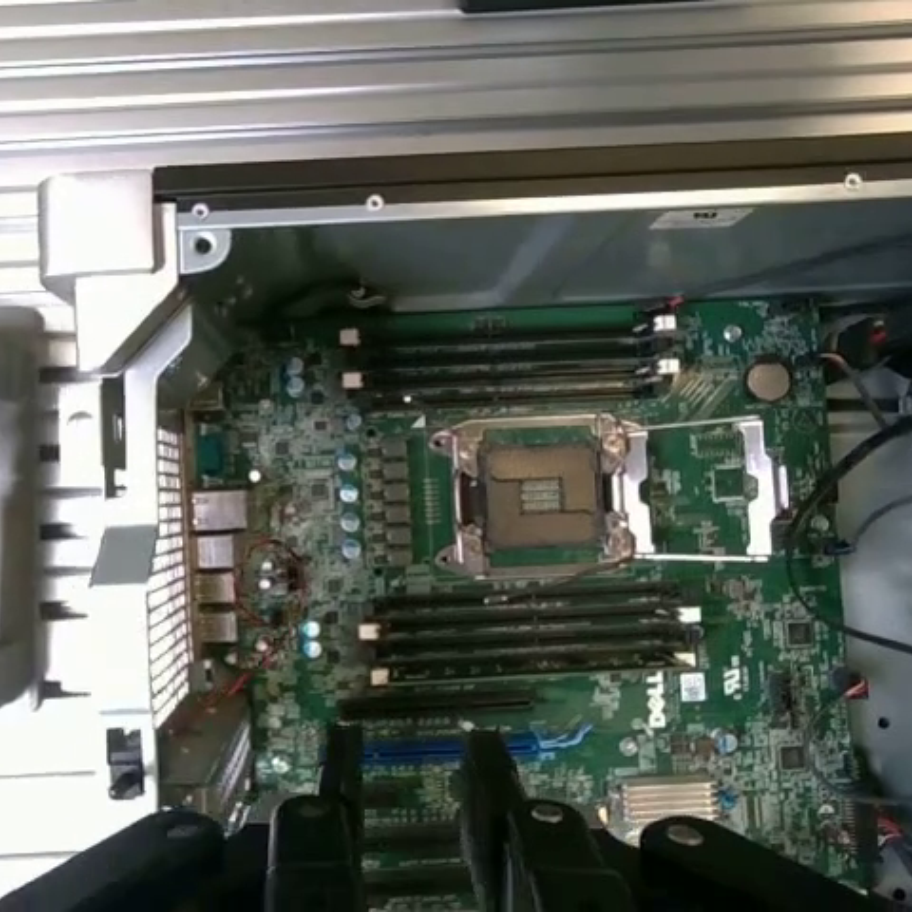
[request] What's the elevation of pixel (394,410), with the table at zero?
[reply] 21 mm
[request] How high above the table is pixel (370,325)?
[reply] 29 mm
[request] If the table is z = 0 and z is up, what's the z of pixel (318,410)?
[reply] 20 mm
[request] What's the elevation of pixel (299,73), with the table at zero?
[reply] 0 mm
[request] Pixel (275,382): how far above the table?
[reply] 20 mm
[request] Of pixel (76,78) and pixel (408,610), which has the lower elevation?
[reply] Pixel (76,78)
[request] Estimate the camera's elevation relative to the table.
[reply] 379 mm
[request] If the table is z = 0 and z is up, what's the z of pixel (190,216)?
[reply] 170 mm
